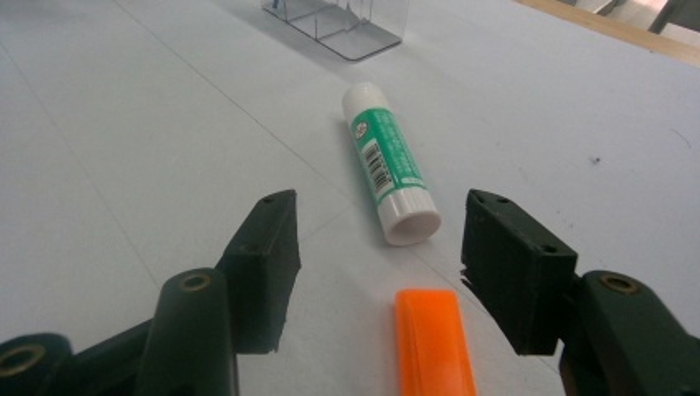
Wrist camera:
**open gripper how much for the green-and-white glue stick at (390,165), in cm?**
2.3 cm

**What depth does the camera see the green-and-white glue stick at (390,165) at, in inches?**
6.5 in

